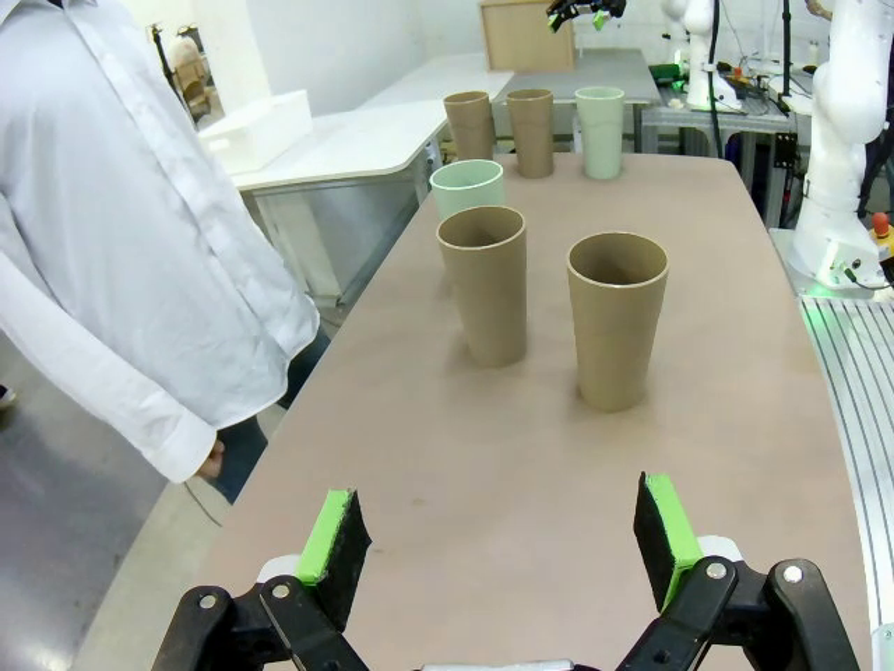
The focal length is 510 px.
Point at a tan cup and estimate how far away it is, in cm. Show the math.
Pixel: (616, 269)
Edges: (574, 322), (657, 322)
Span in the image = 657 − 574 = 83 px
Real span ≈ 7.2 cm
Depth = focal length × real span / span in the image = 510 × 7.2 / 83 = 44.2 cm
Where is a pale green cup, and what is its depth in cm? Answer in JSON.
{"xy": [601, 104], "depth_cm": 77.9}
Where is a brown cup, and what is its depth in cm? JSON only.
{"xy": [528, 105], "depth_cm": 82.6}
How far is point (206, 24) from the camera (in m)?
1.632
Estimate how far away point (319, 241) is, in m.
2.222
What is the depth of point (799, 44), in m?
1.997
